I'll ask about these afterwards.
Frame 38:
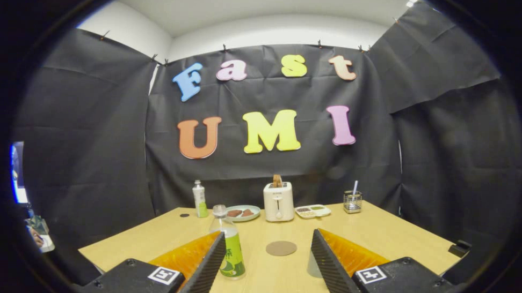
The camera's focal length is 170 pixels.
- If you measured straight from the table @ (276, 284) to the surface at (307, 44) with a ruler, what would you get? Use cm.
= 170.0
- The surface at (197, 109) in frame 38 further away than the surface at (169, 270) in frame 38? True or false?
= true
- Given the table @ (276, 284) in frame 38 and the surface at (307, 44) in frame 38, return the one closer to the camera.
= table @ (276, 284) in frame 38
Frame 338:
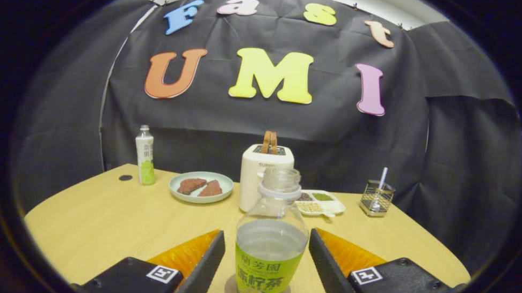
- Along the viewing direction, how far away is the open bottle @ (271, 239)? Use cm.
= 10.8
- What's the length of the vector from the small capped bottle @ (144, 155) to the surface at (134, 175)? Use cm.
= 17.7
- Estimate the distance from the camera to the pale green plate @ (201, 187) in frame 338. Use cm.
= 51.8
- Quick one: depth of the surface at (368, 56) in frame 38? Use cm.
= 107.1
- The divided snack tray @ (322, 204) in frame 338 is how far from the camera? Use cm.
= 44.6
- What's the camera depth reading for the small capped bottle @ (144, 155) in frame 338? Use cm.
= 46.4
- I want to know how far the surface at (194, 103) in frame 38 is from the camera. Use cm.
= 114.3
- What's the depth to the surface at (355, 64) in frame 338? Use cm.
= 63.8
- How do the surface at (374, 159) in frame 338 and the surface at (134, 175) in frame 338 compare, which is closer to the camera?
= surface at (134, 175) in frame 338
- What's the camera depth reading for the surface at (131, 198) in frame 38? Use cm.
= 82.8
